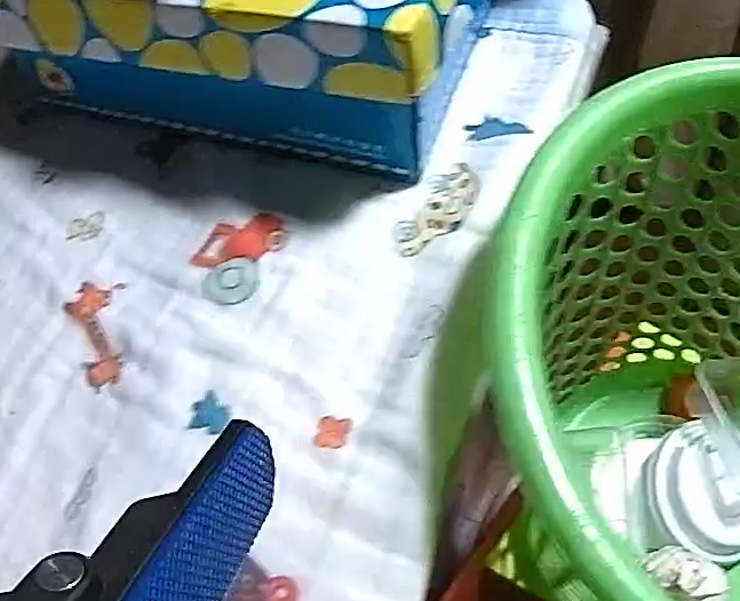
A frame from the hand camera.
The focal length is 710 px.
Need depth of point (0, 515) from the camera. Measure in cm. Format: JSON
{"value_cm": 23.4}
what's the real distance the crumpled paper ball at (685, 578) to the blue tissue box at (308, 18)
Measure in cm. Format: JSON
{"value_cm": 32.2}
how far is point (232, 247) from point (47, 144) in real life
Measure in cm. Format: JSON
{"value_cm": 13.3}
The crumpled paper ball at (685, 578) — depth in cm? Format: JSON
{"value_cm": 32.5}
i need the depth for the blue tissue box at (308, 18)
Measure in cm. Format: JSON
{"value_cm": 22.4}
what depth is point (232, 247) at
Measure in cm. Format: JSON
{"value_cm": 28.1}
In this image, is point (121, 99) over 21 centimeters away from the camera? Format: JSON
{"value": true}
